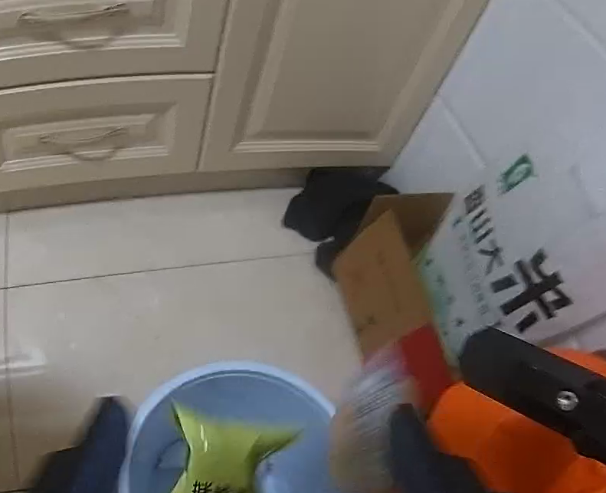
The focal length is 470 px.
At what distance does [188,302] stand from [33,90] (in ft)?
1.499

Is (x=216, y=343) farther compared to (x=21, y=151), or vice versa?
(x=216, y=343)

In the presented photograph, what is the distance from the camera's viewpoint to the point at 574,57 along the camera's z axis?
55.4 centimetres

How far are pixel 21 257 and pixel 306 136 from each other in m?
0.553

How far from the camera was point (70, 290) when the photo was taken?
2.595ft

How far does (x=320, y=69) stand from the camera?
67.5 centimetres

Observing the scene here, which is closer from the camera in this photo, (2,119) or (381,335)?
(2,119)

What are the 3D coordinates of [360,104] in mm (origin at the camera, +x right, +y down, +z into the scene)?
(93, -226, 758)

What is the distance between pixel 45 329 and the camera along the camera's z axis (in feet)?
2.431

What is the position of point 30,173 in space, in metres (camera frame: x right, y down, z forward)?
(-0.420, -0.120, 0.674)

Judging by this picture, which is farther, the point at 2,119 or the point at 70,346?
the point at 70,346

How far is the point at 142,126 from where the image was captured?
2.202 feet

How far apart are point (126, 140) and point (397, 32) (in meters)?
0.426

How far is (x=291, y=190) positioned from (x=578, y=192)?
57.8 cm

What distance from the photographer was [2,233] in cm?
80.1

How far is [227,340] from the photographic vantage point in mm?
837

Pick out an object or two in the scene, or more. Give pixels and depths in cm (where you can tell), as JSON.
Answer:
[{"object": "white rice sack", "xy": [509, 258], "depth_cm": 66.2}, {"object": "blurred pale wrapper", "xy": [367, 427]}, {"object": "cardboard box", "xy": [386, 274], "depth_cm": 82.3}, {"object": "yellow-green wrapper", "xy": [217, 477]}]

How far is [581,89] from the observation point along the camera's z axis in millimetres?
557
